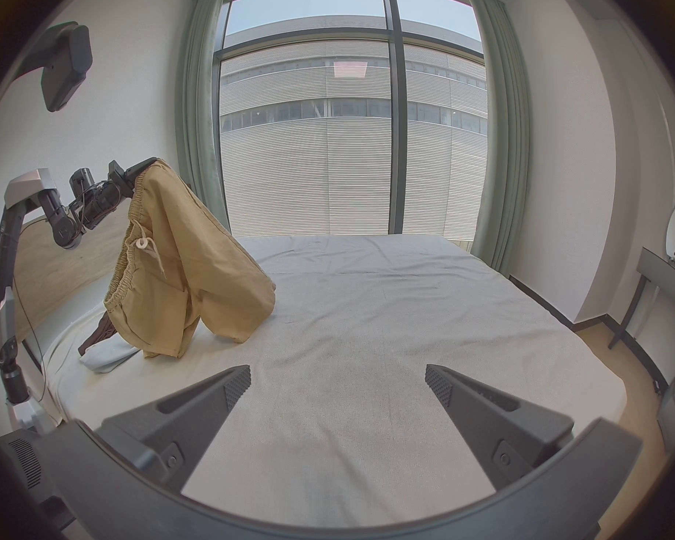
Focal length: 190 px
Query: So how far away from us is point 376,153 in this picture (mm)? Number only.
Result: 1303
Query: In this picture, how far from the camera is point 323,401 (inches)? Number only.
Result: 11.7
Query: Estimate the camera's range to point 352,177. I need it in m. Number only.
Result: 1.377
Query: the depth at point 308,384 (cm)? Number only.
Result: 33.2
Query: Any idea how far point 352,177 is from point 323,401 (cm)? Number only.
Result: 143.9
